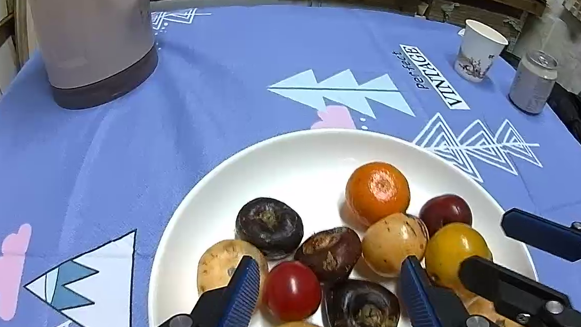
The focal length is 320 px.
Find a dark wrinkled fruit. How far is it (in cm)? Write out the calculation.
Pixel: (330, 253)
Edge pixels: (312, 234), (352, 269)
Size in pixels = √((352 − 312)² + (269 − 234)²) = 53 px
Actual size ≈ 3.1 cm
Depth = focal length × actual size / size in pixels = 320 × 3.1 / 53 = 18.7 cm
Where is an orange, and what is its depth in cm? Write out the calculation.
Pixel: (376, 186)
Edge pixels: (346, 201), (407, 180)
Size in pixels = √((407 − 346)² + (201 − 180)²) = 65 px
Actual size ≈ 4.4 cm
Depth = focal length × actual size / size in pixels = 320 × 4.4 / 65 = 21.7 cm
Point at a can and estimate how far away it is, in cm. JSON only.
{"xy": [535, 77], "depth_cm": 37.3}
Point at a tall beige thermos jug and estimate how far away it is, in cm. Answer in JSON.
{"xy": [91, 1], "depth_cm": 20.3}
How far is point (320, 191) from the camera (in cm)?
24.0
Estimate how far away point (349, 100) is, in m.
0.346
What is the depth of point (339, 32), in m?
0.466
